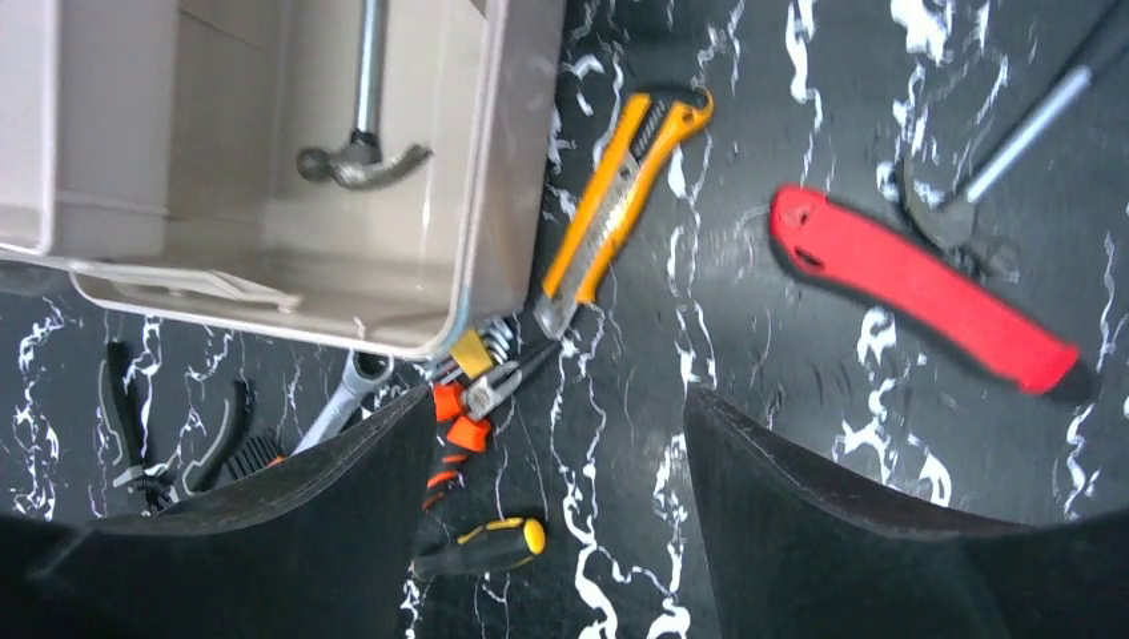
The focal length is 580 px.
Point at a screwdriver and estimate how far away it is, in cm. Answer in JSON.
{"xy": [499, 546], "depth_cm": 31.6}
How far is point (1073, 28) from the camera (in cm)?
24.8
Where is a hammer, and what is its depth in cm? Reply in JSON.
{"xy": [354, 165], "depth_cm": 33.8}
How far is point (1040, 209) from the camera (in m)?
0.254
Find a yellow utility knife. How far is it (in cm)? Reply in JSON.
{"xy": [669, 112], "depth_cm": 28.7}
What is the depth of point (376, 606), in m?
0.105
